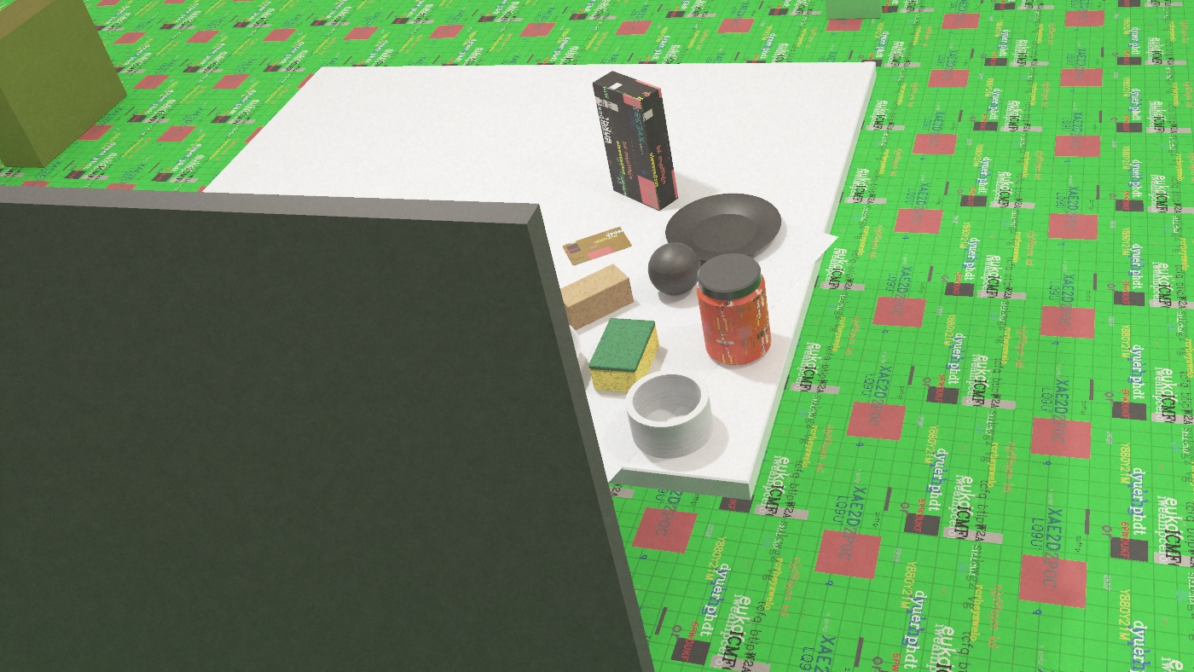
**Question:** In this picture, how far from the camera is the spot at x=898, y=378?
**Answer:** about 2.36 m

**Question:** Work out how far the spot at x=957, y=1 is from the camera's viewpoint.
**Answer:** about 3.52 m

**Question:** Determine whether the spot at x=371, y=324 or the jar @ x=733, y=309 is closer to the camera.
**Answer:** the spot at x=371, y=324

**Question:** Can you tell if the ball @ x=674, y=269 is more than 2.4 m away from the camera? Answer yes or no.
**Answer:** no

**Question:** I want to know how far the sponge @ x=623, y=354 is from the camera.
**Answer:** about 1.41 m

**Question:** What's the camera depth reading for the box @ x=636, y=139?
**Answer:** about 1.64 m

